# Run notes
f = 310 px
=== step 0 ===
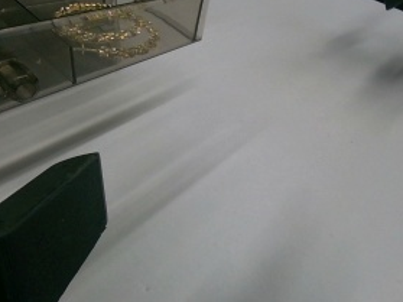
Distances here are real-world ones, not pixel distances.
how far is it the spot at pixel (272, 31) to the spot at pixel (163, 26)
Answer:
0.242 metres
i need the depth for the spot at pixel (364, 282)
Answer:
0.161 metres
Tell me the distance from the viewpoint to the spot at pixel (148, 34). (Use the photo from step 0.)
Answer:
0.151 metres
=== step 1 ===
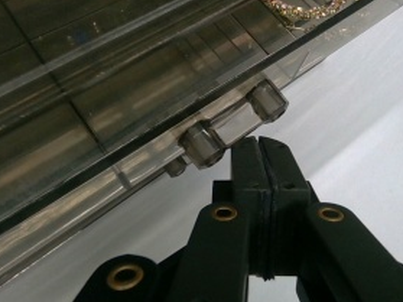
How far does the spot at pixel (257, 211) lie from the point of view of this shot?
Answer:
0.080 metres
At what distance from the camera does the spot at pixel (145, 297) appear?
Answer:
0.054 metres
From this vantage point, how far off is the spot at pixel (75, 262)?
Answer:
0.165 metres
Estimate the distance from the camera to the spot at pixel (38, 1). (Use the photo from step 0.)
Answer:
0.189 metres
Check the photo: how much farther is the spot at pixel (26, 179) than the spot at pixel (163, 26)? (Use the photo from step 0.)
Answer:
0.027 metres
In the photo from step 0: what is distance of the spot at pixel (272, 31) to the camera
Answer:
0.359 metres
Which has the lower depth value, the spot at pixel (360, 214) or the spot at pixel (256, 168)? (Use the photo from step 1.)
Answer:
the spot at pixel (256, 168)
